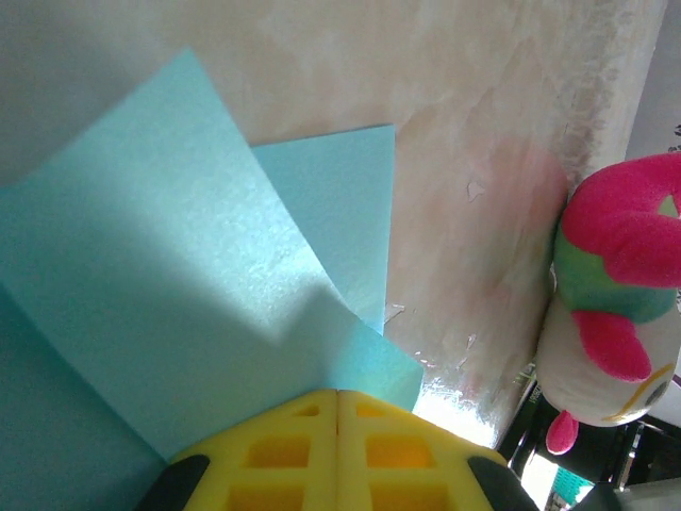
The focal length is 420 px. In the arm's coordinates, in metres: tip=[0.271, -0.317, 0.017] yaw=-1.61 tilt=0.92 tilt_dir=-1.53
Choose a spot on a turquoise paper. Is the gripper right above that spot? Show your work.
Turquoise paper: pixel (154, 254)
Going straight down, the gripper lands at: (322, 403)
Error right in the image ≈ -0.034 m
Error up in the image ≈ 0.048 m
Image right, in the arm's axes = (cos(yaw), sin(yaw)) = (cos(-1.61), sin(-1.61)) = (-0.039, -0.999)
Image up, in the arm's axes = (-sin(yaw), cos(yaw)) = (0.999, -0.039)
Move = error right * image right + error up * image up = -0.034 * (-0.039, -0.999) + 0.048 * (0.999, -0.039) = (0.049, 0.032) m
New position = tip + move = (0.271, -0.317) + (0.049, 0.032) = (0.320, -0.285) m
Length of the move = sqrt(0.049^2 + 0.032^2) = 0.059 m
Lined up (within 0.02 m)? 0.059 >= 0.02, so no
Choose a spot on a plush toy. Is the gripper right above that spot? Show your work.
Plush toy: pixel (611, 334)
Going straight down, the gripper lands at: (322, 403)
Error right in the image ≈ 0.208 m
Error up in the image ≈ -0.067 m (as if seen from straight overhead; perspective puts the point's pixel above the landing spot)
Image right, in the arm's axes = (cos(yaw), sin(yaw)) = (cos(-1.61), sin(-1.61)) = (-0.039, -0.999)
Image up, in the arm's axes = (-sin(yaw), cos(yaw)) = (0.999, -0.039)
Move = error right * image right + error up * image up = 0.208 * (-0.039, -0.999) + (-0.067) * (0.999, -0.039) = (-0.075, -0.205) m
New position = tip + move = (0.271, -0.317) + (-0.075, -0.205) = (0.196, -0.522) m
Length of the move = sqrt((-0.075)^2 + (-0.205)^2) = 0.218 m
Lined up (within 0.02 m)? 0.218 >= 0.02, so no
